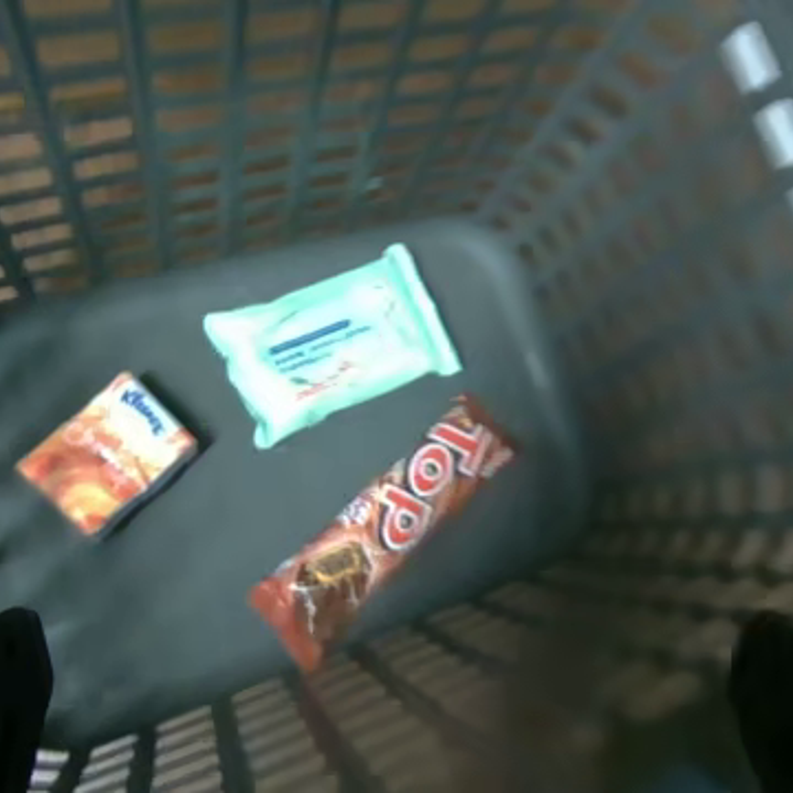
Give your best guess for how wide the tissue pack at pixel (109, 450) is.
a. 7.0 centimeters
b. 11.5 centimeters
a
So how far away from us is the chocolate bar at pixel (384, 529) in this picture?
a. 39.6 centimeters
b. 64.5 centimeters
a
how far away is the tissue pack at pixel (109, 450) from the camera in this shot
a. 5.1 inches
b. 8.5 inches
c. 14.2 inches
c
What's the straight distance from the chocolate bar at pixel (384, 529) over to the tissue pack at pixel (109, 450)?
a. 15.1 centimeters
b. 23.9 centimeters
a
